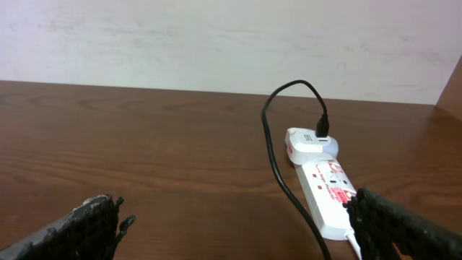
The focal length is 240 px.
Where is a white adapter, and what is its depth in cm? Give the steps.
Pixel: (328, 188)
Endpoints: (305, 129), (347, 238)
Size in pixels = √((347 - 305)² + (238 - 129)²) = 117 px
Real size ≈ 15.7 cm
Distance = focal length × real size / size in pixels = 240 × 15.7 / 117 = 32.2 cm
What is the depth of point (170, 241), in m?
0.259
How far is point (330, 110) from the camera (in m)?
0.576
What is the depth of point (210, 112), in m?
0.528
